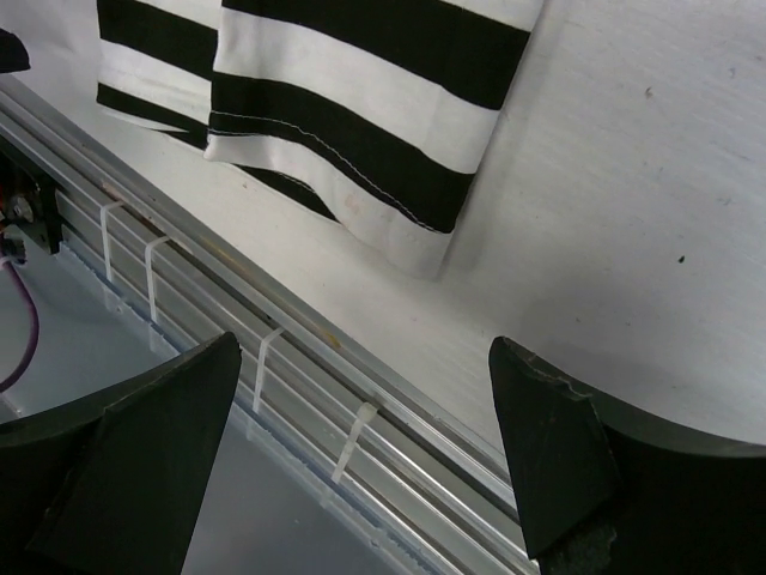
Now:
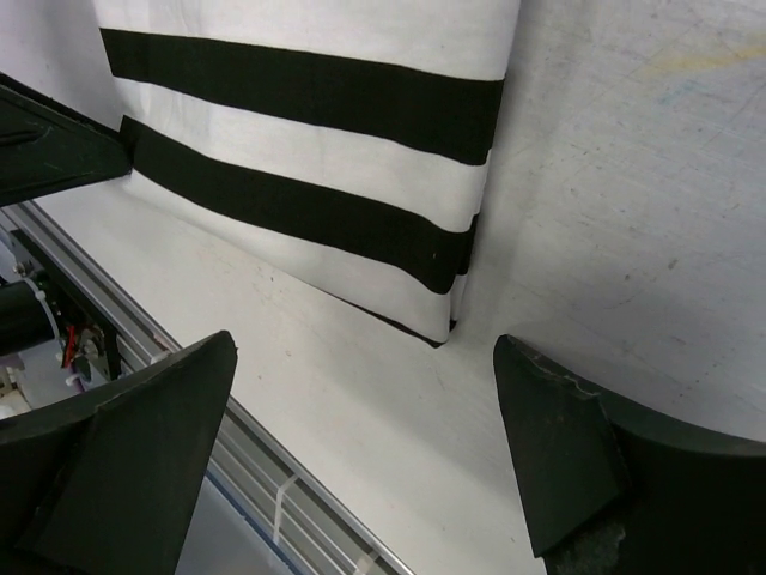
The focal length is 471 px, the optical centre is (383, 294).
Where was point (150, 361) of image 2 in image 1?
[100, 218]
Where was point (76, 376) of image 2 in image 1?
[6, 260]
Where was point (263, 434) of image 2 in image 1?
[244, 274]
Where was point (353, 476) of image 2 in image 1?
[362, 295]
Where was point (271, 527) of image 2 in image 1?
[250, 394]
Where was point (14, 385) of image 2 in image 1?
out of view
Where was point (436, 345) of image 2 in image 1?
moved
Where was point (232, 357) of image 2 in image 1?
on the gripper
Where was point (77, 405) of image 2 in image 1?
on the gripper
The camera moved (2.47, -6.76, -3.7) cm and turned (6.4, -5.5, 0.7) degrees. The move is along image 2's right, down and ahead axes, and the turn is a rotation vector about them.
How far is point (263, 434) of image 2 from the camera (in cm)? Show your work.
In image 1: (244, 274)
Lens distortion: small
Without the rotation = (244, 274) rotated by (-6.4, 5.5, -0.7) degrees = (292, 328)
Disparity in y = 328 - 434 = -106 px
Pixels from centre = 328 - 294 = 34 px
Depth = (focal length × move down - pixels from centre × move ahead) / disparity = (471 × (-6.76) - 34 × (-3.7)) / (-106) = (-3183.96 - (-125.8)) / (-106) = -3058.16 / (-106) = 28.9 cm
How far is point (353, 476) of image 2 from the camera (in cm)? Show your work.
In image 1: (362, 295)
Lens distortion: small
Without the rotation = (362, 295) rotated by (-6.4, 5.5, -0.7) degrees = (408, 348)
Disparity in y = 348 - 476 = -128 px
Pixels from centre = 348 - 294 = 54 px
Depth = (focal length × move down - pixels from centre × move ahead) / disparity = (471 × (-6.76) - 54 × (-3.7)) / (-128) = (-3183.96 - (-199.8)) / (-128) = -2984.16 / (-128) = 23.3 cm
